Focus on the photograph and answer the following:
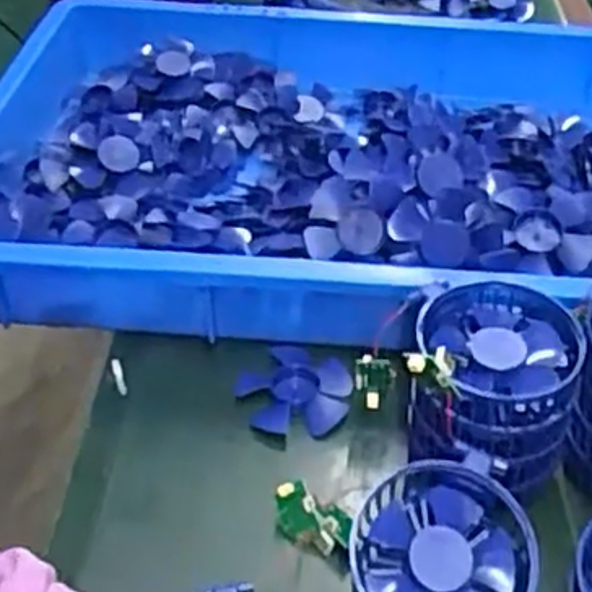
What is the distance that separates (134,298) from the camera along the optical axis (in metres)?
0.62

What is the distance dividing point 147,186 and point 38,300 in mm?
136

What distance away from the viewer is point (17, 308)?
64.1cm

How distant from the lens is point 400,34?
0.85 metres

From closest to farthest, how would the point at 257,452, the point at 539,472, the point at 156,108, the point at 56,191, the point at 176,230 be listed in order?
the point at 539,472, the point at 257,452, the point at 176,230, the point at 56,191, the point at 156,108

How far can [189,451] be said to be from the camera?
0.61 meters

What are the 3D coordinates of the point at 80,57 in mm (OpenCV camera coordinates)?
(-199, -220, 858)

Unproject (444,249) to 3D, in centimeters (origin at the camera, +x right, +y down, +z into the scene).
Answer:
(9.5, -3.0, 60.1)

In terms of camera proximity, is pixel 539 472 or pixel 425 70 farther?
pixel 425 70

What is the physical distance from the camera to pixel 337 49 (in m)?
0.88

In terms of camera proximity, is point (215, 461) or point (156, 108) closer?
point (215, 461)

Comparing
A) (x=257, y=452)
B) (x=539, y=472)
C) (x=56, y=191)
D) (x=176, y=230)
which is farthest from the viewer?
(x=56, y=191)

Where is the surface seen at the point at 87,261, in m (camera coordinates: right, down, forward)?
(-0.132, -0.023, 0.602)

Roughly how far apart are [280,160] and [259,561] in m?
0.32

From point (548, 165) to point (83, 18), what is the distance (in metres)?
0.46

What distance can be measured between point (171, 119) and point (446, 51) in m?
0.26

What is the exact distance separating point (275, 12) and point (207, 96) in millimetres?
120

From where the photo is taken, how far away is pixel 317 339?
24.81 inches

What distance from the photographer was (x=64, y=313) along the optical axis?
644 millimetres

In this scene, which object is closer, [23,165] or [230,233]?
[230,233]

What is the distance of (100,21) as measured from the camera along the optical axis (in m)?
0.87

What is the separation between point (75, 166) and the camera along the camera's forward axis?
2.372ft

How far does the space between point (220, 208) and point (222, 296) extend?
0.11 metres
